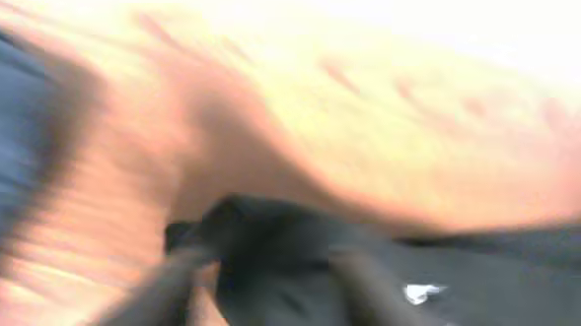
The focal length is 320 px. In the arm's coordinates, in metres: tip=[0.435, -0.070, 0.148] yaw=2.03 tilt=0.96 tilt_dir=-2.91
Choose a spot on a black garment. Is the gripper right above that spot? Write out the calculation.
Black garment: at (507, 275)
Going straight down, the gripper lands at: (198, 288)
Error right in the image ≈ 0.297 m
Error up in the image ≈ 0.019 m
Image right, in the arm's axes = (cos(yaw), sin(yaw)) = (cos(2.03), sin(2.03)) = (-0.443, 0.896)
Image up, in the arm's axes = (-sin(yaw), cos(yaw)) = (-0.896, -0.443)
Move = error right × image right + error up × image up = 0.297 × (-0.443, 0.896) + 0.019 × (-0.896, -0.443) = (-0.149, 0.258) m
Target = tip + move = (0.435, -0.070) + (-0.149, 0.258) = (0.286, 0.188) m
Length of the move = √((-0.149)² + 0.258²) = 0.298 m
Lined up (within 0.02 m)? 0.298 ≥ 0.02, so no
